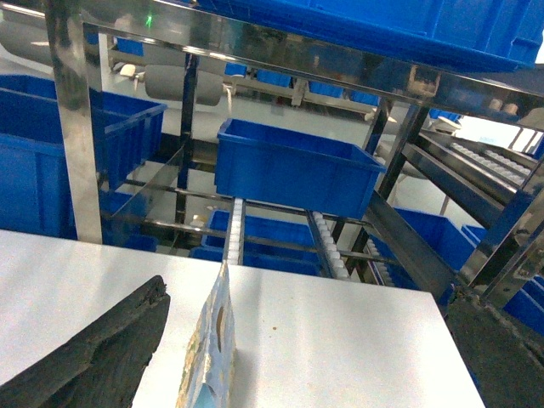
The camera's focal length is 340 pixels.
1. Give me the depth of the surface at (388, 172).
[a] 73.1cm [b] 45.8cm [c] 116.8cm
c
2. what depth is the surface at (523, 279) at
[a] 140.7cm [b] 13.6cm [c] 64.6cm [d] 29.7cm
c
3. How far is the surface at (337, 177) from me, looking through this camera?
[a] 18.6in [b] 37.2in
b
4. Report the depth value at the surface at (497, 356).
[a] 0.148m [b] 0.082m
b
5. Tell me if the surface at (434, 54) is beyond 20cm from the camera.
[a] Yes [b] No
a
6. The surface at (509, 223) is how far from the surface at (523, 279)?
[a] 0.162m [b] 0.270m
a
